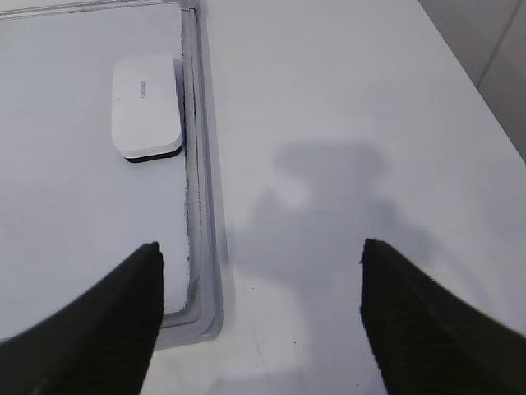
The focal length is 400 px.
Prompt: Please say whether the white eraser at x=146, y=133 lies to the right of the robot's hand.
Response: no

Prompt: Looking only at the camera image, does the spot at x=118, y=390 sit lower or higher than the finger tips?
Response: lower

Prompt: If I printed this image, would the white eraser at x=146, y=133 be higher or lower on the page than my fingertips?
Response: higher

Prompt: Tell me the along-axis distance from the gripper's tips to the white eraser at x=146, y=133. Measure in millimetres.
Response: 257

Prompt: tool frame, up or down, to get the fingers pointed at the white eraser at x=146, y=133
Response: down

